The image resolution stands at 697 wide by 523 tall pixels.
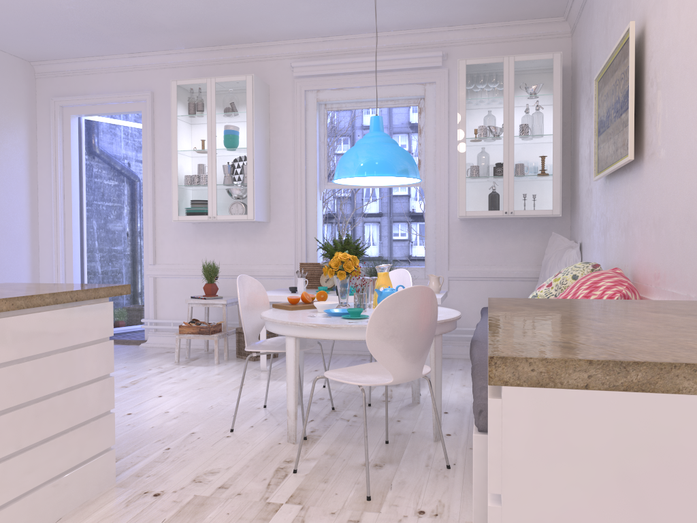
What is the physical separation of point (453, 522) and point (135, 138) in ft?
20.1

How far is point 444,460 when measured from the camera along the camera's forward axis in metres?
2.84

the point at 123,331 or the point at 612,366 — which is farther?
the point at 123,331

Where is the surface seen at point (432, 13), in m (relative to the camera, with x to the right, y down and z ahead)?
(0.70, -2.06, 5.01)

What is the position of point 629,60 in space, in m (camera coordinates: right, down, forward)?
(1.29, -0.92, 2.77)

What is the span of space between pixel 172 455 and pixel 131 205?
4.69 metres

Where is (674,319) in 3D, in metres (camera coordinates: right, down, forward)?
(0.73, 0.13, 1.36)

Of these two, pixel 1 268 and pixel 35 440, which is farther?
pixel 1 268

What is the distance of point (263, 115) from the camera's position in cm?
563

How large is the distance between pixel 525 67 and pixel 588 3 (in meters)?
0.68

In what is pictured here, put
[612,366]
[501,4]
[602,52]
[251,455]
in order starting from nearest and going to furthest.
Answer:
[612,366], [251,455], [602,52], [501,4]

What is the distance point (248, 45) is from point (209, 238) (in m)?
1.88

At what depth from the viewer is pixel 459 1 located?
4.76 meters

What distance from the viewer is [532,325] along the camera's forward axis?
126 centimetres

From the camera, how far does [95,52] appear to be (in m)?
5.97

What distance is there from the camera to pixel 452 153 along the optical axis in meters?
5.41

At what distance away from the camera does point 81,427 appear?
2.37m

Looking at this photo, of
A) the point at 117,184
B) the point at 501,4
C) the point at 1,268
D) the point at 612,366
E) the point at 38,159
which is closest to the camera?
the point at 612,366

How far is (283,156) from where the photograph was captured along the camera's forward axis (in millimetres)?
5768

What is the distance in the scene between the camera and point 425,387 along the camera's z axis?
4292mm

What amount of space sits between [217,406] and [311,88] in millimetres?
3204

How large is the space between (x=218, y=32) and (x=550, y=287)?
3.78m

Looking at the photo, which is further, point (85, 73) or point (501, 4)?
point (85, 73)
